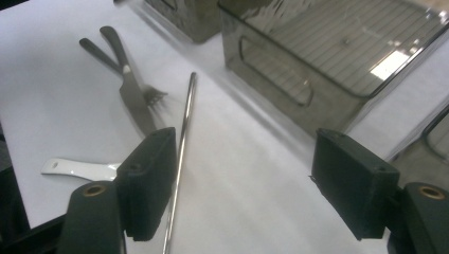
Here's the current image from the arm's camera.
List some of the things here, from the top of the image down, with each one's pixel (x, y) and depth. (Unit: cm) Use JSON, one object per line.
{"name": "clear plastic bin", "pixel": [199, 19], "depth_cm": 26.4}
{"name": "clear plastic bin", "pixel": [323, 64], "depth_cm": 25.8}
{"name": "metal fork", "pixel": [153, 95], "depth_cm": 25.3}
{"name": "clear plastic bin", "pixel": [426, 160], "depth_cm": 12.9}
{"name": "white spoon", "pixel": [91, 171], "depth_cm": 20.0}

